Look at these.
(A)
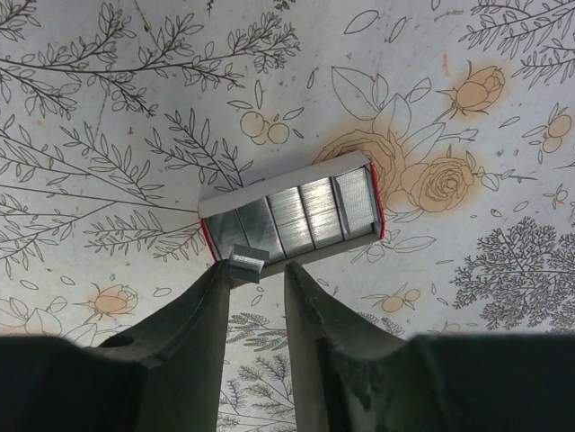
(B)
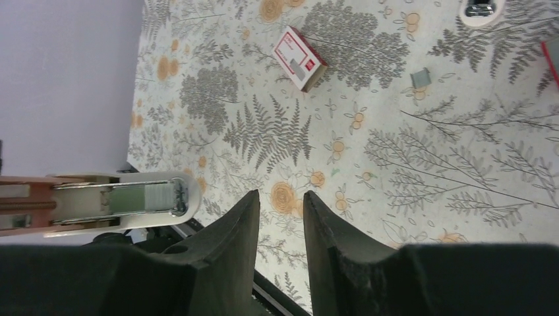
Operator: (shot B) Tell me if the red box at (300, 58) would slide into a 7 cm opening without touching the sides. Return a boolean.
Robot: True
